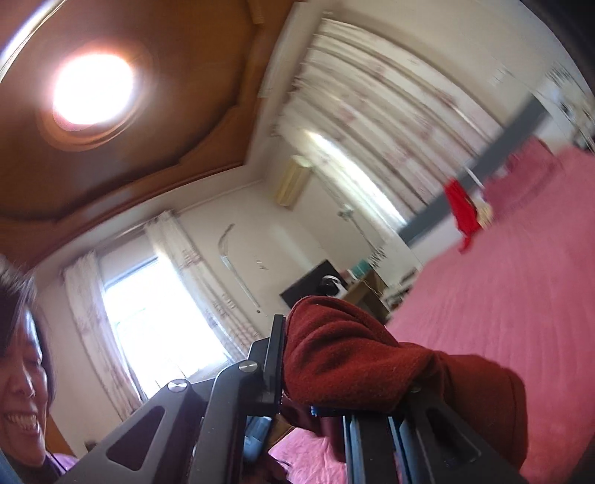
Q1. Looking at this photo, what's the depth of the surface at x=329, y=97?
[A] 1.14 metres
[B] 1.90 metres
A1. B

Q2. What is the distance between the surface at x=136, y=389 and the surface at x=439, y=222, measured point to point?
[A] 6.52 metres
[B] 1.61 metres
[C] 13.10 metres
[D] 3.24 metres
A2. D

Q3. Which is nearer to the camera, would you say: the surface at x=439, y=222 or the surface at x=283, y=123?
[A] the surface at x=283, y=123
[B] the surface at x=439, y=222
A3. B

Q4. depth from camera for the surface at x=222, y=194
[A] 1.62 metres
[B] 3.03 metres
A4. B

